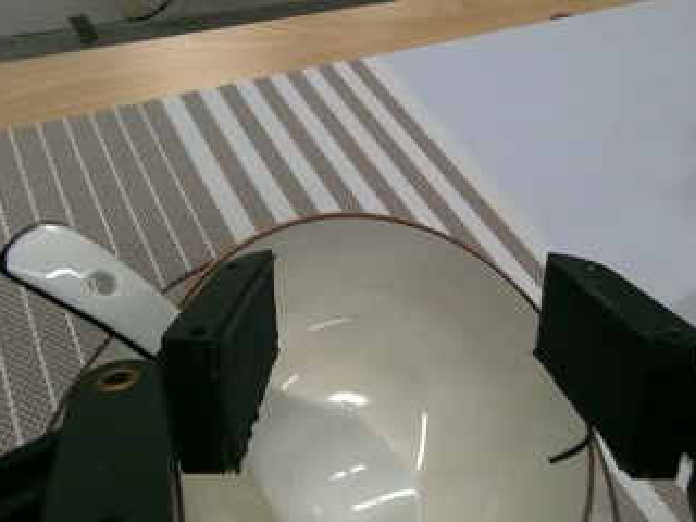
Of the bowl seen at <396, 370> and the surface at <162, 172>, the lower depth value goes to the bowl seen at <396, 370>.
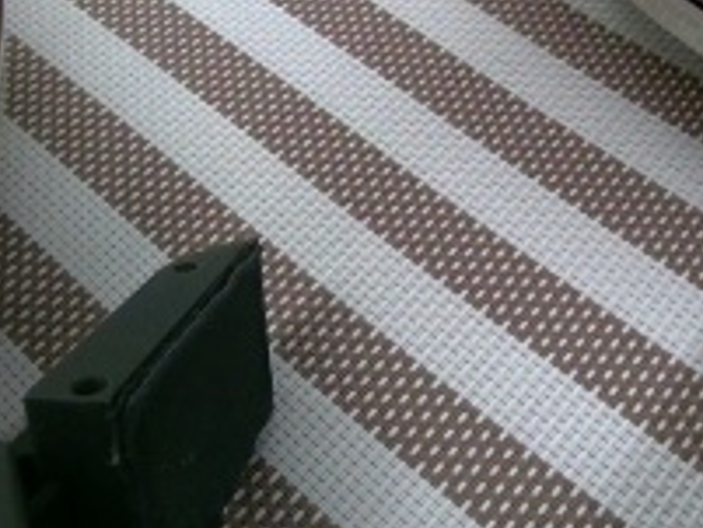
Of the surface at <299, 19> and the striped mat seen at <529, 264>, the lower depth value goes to the striped mat seen at <529, 264>.
